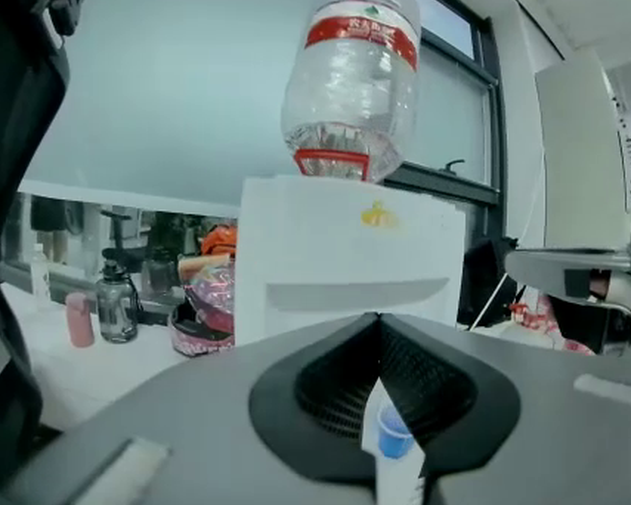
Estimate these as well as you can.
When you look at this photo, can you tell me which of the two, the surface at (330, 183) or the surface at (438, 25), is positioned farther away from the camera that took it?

the surface at (438, 25)

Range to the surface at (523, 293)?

roughly 79 cm

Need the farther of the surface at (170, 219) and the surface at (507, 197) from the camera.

the surface at (507, 197)

